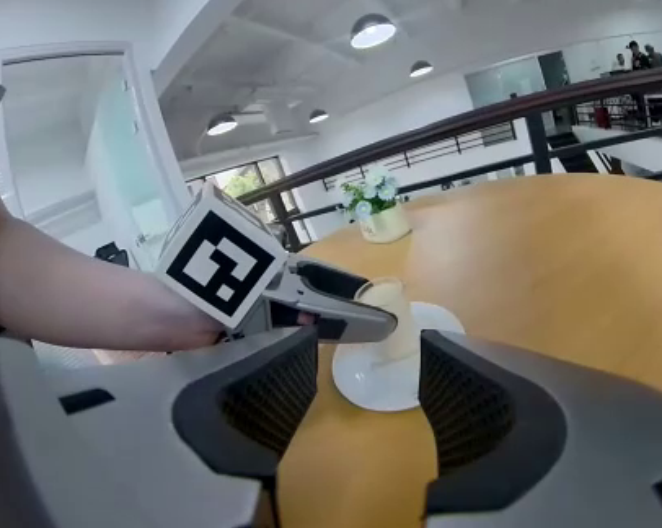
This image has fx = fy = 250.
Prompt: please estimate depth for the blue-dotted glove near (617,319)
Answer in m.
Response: not visible

Prompt: Need the closer of the cup near (382,302) and the point at (268,232) to the camera.
Response: point at (268,232)

Prompt: Distance of the point at (245,12) from the lens in m?
Response: 2.34

